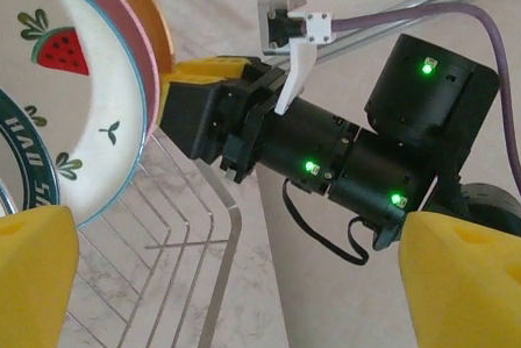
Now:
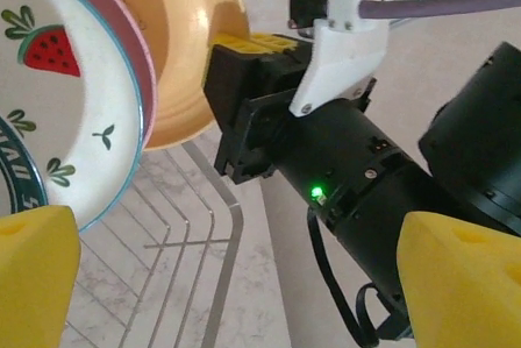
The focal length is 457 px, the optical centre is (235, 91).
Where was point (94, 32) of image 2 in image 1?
[102, 32]
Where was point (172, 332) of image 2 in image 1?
[172, 327]
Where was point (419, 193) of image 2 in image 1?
moved
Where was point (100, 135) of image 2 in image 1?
[106, 131]
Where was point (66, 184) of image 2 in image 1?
[74, 177]
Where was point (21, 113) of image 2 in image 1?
[33, 109]
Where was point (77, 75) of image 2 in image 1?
[86, 73]
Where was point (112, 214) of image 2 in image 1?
[114, 211]
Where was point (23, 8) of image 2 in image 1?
[38, 11]
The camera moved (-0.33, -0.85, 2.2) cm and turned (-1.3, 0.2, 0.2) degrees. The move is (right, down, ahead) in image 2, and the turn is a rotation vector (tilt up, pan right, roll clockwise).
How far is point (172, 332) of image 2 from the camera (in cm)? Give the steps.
Match in image 1: (172, 327)
Lens distortion: small
With the camera's turn undone = (172, 327) rotated by (1.3, -0.2, -0.2) degrees = (172, 314)
Parallax in y = 314 - 332 = -18 px
Pixels from centre = 314 - 91 = 223 px
Depth = (focal length · move down - pixels from centre · move ahead) / parallax = (457 · (-0.85) - 223 · 2.2) / (-18) = (-388.45 - 490.6) / (-18) = -879.05 / (-18) = 48.8 cm
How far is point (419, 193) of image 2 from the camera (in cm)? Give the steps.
Match in image 1: it moved, so can't triangulate
Depth by eye ≈ 20.4 cm
